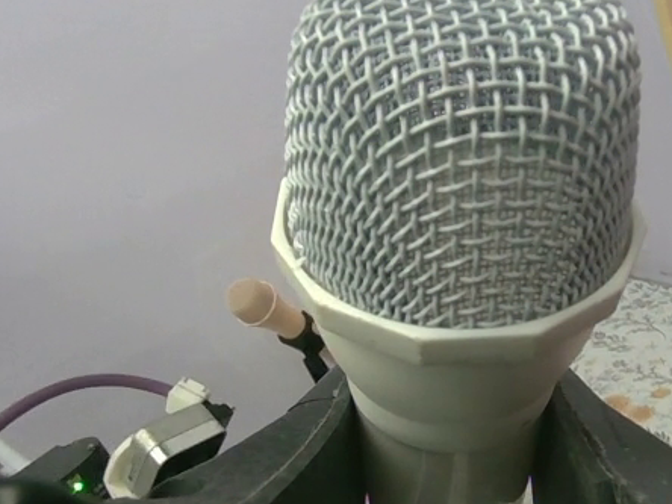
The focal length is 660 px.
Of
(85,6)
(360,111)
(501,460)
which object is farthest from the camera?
(85,6)

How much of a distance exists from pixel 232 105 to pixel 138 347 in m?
0.312

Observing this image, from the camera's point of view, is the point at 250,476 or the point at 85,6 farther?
the point at 85,6

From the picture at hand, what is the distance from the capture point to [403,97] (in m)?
0.070

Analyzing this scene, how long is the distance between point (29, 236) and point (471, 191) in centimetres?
79.8

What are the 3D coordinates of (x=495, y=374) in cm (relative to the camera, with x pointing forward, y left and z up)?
(8.3, -2.1, -1.6)

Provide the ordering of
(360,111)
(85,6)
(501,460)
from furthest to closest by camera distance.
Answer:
1. (85,6)
2. (501,460)
3. (360,111)

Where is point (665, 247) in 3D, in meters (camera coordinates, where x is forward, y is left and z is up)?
(0.884, -0.476, 0.008)

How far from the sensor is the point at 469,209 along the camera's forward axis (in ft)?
0.237

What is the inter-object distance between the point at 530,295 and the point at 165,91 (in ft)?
2.584

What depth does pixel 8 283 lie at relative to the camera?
31.12 inches

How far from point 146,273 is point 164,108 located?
0.194m

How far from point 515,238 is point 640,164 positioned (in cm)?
88.6

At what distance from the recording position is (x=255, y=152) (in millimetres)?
846

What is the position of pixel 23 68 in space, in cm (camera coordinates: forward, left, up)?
(77.2, 32.5, 19.3)

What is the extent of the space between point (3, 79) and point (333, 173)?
790 millimetres

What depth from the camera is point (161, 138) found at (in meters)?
0.816

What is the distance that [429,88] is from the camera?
70 millimetres

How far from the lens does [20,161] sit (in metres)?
0.781

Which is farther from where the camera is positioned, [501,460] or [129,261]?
[129,261]

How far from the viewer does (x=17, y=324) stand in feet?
2.613

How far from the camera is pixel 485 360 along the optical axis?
8.0 cm

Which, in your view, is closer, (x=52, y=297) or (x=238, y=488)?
(x=238, y=488)
